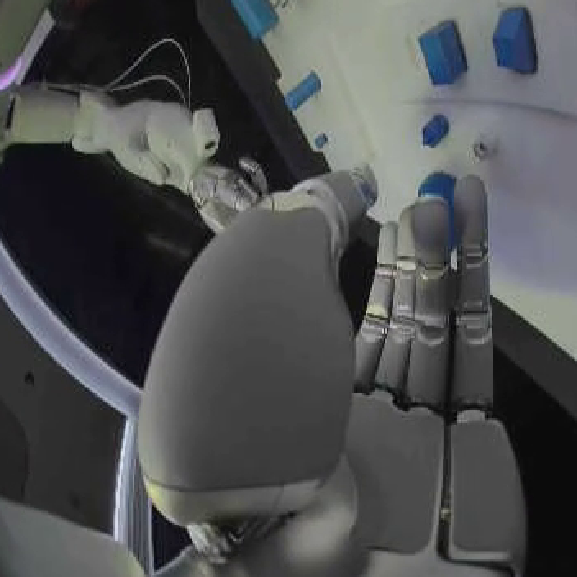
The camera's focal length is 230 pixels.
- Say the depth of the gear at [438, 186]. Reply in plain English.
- Around 13.4cm.
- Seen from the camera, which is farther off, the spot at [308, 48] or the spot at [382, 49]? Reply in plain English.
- That would be the spot at [308, 48].
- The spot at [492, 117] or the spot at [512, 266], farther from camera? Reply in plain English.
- Probably the spot at [512, 266].
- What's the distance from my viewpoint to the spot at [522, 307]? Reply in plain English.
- Estimated at 12.5cm.
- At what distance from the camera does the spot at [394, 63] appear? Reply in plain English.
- I'd say 10.6cm.
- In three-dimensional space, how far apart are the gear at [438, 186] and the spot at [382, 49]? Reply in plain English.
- Best guess: 9.1cm.
